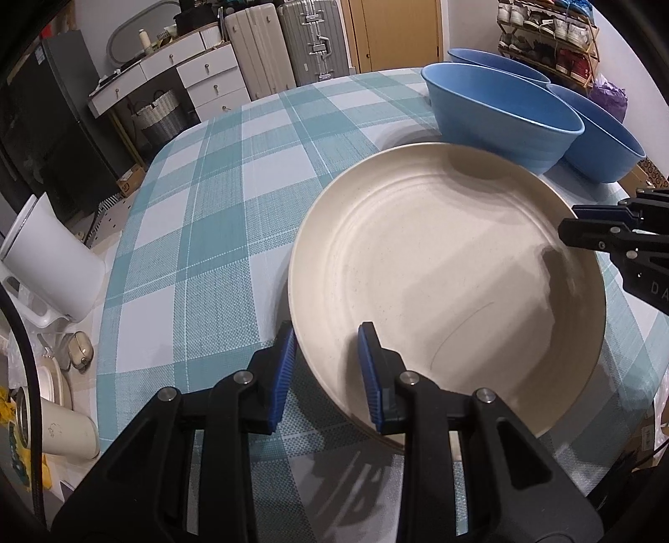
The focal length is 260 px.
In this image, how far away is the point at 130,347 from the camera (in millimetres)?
188

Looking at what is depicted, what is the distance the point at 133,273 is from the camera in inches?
9.69

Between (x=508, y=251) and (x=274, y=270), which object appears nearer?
(x=508, y=251)

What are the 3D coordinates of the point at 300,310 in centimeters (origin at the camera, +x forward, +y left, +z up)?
(13.4, 1.4, -2.7)

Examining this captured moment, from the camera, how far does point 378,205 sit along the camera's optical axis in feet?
0.648

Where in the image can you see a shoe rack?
(552, 38)

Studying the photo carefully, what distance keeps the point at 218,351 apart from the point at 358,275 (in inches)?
4.76

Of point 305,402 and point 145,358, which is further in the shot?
point 145,358

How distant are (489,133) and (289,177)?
0.220 metres

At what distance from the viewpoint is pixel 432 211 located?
0.193 m

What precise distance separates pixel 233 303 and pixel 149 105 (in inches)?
77.02

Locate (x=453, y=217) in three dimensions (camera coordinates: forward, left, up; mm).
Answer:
(189, -103, 35)

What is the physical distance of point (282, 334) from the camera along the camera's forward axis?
108 millimetres

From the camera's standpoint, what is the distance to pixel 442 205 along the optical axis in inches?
7.67

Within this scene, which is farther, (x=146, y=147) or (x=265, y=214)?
(x=146, y=147)

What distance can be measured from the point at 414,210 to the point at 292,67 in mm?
1833

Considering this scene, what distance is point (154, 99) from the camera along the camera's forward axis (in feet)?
4.537

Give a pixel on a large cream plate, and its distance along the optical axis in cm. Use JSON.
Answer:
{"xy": [443, 267], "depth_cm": 17.0}

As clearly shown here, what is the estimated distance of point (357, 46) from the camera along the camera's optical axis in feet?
5.513
